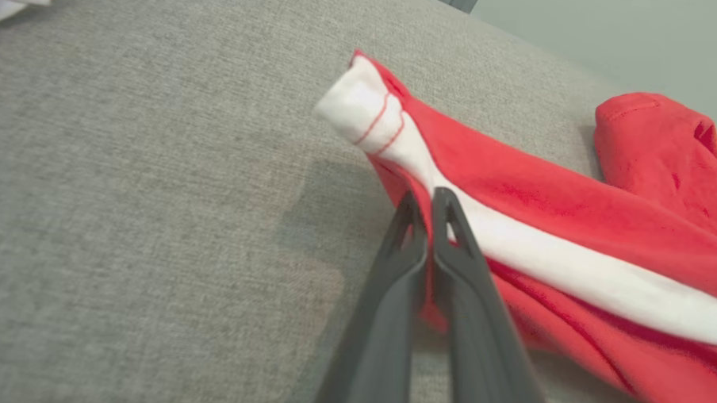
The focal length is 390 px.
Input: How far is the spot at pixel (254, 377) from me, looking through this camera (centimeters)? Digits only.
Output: 10.5
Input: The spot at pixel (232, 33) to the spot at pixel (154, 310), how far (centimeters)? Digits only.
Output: 12.1
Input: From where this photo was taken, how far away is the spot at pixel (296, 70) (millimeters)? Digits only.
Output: 172
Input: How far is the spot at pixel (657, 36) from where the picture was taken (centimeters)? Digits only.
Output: 57.0
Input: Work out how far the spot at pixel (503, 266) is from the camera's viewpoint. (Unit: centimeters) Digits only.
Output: 11.6
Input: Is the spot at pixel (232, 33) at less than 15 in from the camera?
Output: Yes
